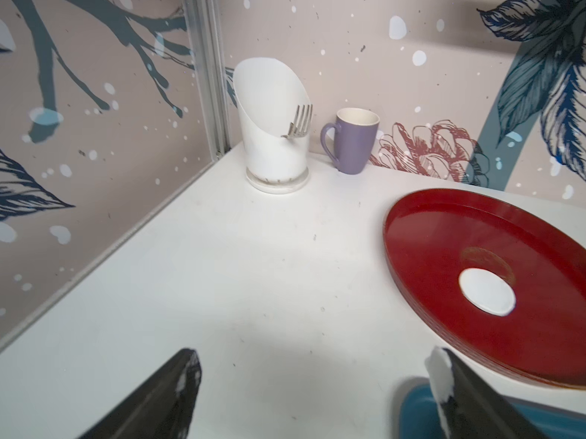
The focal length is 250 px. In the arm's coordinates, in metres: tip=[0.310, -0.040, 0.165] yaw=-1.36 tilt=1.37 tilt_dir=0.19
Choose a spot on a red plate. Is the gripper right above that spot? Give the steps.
Red plate: at (569, 339)
Spot straight below the gripper: below the picture
Gap right in the picture: about 0.299 m
Gap up in the picture: about 0.097 m
Picture right, in the arm's axes = (cos(yaw), sin(yaw)) = (cos(-1.36), sin(-1.36)) = (0.209, -0.978)
Picture up, in the arm's axes = (-sin(yaw), cos(yaw)) = (0.978, 0.209)
Move = gap right * picture right + gap up * picture up = 0.299 * (0.209, -0.978) + 0.097 * (0.978, 0.209) = (0.157, -0.272) m
Target = tip + move = (0.310, -0.040) + (0.157, -0.272) = (0.467, -0.312) m
Distance to move = sqrt(0.157^2 + (-0.272)^2) = 0.314 m
Lined up (within 0.02 m)? 0.314 >= 0.02, so no
